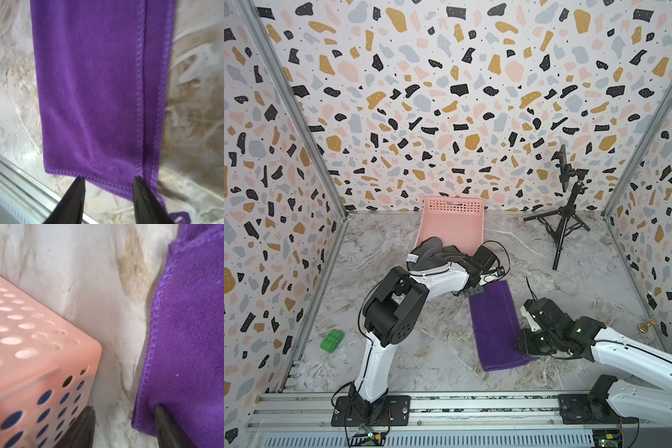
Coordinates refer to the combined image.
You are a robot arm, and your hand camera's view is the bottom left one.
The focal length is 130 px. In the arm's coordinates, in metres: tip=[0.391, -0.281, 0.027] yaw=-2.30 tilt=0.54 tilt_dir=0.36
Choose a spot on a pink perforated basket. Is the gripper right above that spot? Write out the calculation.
Pink perforated basket: at (6, 332)
Where the gripper would land: (131, 401)
Gap right in the image ≈ -0.050 m
Gap up in the image ≈ 0.059 m
Image right, in the arm's axes = (cos(yaw), sin(yaw)) = (cos(-2.30), sin(-2.30)) = (-0.666, -0.746)
Image up, in the arm's axes = (-sin(yaw), cos(yaw)) = (0.746, -0.666)
Move = gap right × image right + gap up × image up = -0.050 × (-0.666, -0.746) + 0.059 × (0.746, -0.666) = (0.077, -0.002) m
Target = tip + move = (0.391, -0.281) + (0.077, -0.002) = (0.468, -0.283) m
Distance to move = √(0.077² + (-0.002)²) = 0.077 m
Lined up (within 0.02 m)? 0.077 ≥ 0.02, so no
